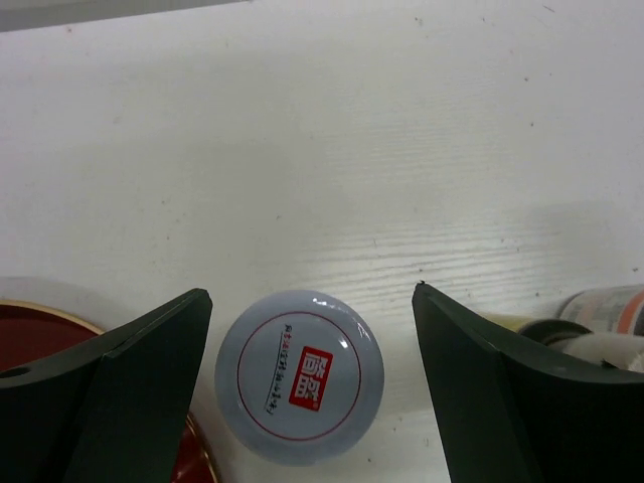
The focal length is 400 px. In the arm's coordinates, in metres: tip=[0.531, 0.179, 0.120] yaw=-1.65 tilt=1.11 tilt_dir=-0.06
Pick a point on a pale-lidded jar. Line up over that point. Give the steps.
Pale-lidded jar: pixel (300, 375)
Where the gripper would land: (310, 296)
Gap right in the image ≈ -0.004 m
Gap up in the image ≈ -0.028 m
Image right, in the arm's axes = (cos(yaw), sin(yaw)) = (cos(-1.65), sin(-1.65)) = (-0.079, -0.997)
Image up, in the arm's axes = (-sin(yaw), cos(yaw)) = (0.997, -0.079)
Move = gap right × image right + gap up × image up = -0.004 × (-0.079, -0.997) + (-0.028) × (0.997, -0.079) = (-0.028, 0.006) m
New position = tip + move = (0.531, 0.179) + (-0.028, 0.006) = (0.503, 0.185) m
Length of the move = √((-0.028)² + 0.006²) = 0.029 m
Lined up to begin with (within 0.02 m)? 0.029 ≥ 0.02, so no
